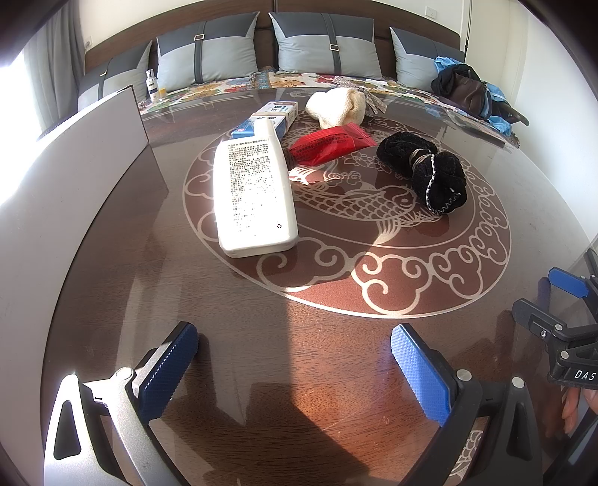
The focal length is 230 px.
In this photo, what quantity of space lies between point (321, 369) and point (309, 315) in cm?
3.0

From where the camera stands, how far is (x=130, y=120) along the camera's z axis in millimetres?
208

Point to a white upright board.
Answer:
(86, 149)

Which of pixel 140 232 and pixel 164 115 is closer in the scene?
pixel 140 232

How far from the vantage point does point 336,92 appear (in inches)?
8.12

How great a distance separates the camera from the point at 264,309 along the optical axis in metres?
0.124

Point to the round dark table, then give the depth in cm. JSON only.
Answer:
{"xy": [299, 354], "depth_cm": 11.0}

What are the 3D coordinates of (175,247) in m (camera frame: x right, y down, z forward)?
(-0.084, -0.008, 0.150)

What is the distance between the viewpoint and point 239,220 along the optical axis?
132 millimetres

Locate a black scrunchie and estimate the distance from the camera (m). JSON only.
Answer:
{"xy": [426, 170], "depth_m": 0.155}

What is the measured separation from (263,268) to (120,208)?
171 mm

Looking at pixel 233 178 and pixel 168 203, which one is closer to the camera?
pixel 233 178

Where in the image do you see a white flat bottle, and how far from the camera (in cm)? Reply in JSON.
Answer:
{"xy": [256, 190], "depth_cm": 13.9}

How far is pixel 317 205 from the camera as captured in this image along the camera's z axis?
0.564 feet

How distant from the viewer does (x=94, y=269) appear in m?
0.138

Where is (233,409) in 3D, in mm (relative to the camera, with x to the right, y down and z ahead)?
(-29, 73, 92)

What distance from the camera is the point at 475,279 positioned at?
13.3 centimetres

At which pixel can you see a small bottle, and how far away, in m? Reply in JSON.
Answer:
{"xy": [151, 84], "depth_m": 0.644}

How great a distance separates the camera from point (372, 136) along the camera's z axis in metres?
0.255

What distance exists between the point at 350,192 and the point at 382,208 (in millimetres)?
30

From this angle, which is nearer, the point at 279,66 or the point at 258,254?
the point at 258,254

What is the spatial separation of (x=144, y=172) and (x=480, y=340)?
1.152ft

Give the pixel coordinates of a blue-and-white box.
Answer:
[267,117]
